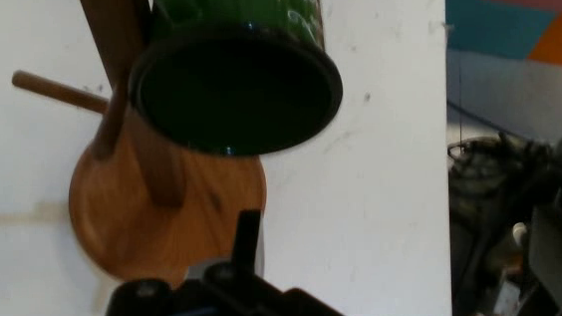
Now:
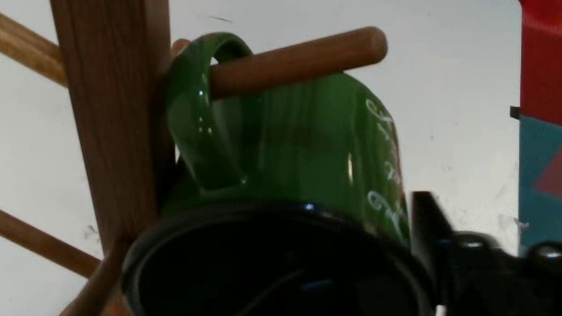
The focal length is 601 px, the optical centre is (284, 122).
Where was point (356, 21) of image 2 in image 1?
out of view
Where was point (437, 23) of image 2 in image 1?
out of view
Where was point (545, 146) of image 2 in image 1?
out of view
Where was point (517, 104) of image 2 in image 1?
out of view
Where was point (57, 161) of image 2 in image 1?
[39, 33]
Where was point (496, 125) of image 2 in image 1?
out of view
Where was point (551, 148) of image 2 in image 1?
out of view
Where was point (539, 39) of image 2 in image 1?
out of view
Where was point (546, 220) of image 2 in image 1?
[489, 23]
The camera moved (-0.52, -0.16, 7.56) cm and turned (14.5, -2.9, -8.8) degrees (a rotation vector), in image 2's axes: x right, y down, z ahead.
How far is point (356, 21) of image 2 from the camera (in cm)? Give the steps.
In image 1: out of view, so can't triangulate
Depth by eye ≈ 62.5 cm
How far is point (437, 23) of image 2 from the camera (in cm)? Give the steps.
In image 1: out of view, so can't triangulate
Depth by eye ≈ 63.3 cm
